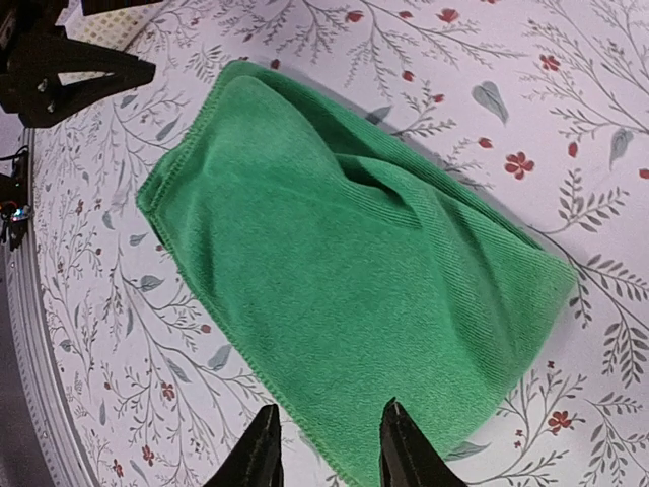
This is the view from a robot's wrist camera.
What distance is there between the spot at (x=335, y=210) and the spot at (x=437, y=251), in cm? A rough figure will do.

6cm.

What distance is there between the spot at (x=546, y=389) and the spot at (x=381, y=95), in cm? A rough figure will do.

20cm.

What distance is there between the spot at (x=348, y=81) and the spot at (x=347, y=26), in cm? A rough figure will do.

6cm.

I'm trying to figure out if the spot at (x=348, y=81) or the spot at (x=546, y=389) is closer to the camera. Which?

The spot at (x=546, y=389).

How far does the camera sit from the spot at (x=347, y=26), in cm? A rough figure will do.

23cm.

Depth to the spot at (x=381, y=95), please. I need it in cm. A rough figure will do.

21cm.

